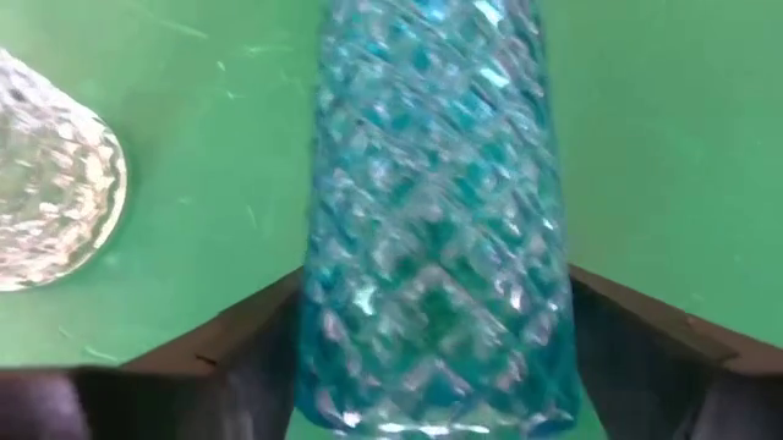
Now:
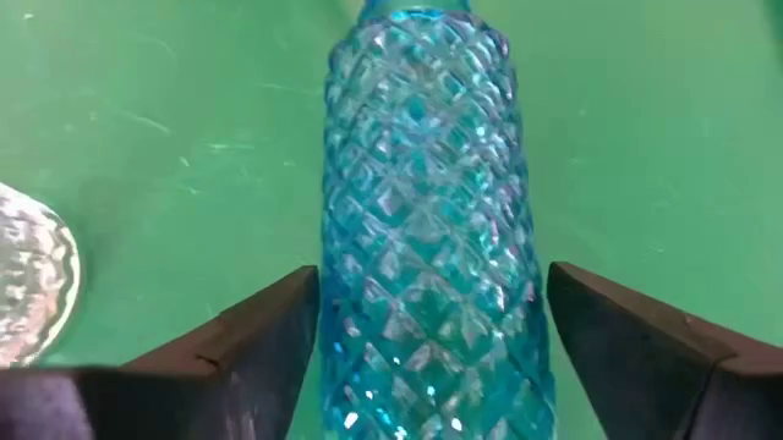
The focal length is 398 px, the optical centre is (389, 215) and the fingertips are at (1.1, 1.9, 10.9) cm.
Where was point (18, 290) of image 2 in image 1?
[68, 181]
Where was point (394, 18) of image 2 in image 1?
out of view
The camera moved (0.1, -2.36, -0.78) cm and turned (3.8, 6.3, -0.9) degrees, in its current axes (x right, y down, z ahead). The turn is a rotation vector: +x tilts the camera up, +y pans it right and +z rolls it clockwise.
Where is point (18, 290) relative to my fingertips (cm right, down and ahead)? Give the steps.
Same point in image 1: (68, 181)
Lens distortion: small
Corrected for the turn = (68, 181) rotated by (-3.8, -6.3, 0.9) degrees = (-10, 199)
Shift in y = 199 - 290 = -91 px
Pixels from centre = 199 - 215 = -16 px
Depth = (focal length * move down - pixels from centre * move ahead) / shift = (398 * (-2.36) - (-16) * (-0.78)) / (-91) = (-939.28 - 12.48) / (-91) = -951.76 / (-91) = 10.5 cm
Right of the camera = (x - centre x) * depth / focal length = (18 - 389) * 10.5 / 398 = -9.8 cm
Down from the camera = (y - centre y) * depth / focal length = (290 - 215) * 10.5 / 398 = 2.0 cm
From the fingertips = (right, down, depth) - fingertips = (-9.8, 2.0, 10.5) - (1.1, 1.9, 10.9) = (-10.9, 0.1, -0.4) cm
Between the fingers? no
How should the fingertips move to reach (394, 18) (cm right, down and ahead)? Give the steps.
Same point in image 1: out of view, so can't triangulate
Depth ~ 10.7 cm
Right of the camera = (x - centre x) * depth / focal length = (394 - 389) * 10.7 / 398 = 0.1 cm
Down from the camera = (y - centre y) * depth / focal length = (18 - 215) * 10.7 / 398 = -5.3 cm
From the fingertips = (right, down, depth) - fingertips = (0.1, -5.3, 10.7) - (1.1, 1.9, 10.9) = (-1.0, -7.2, -0.2) cm
Between the fingers? no
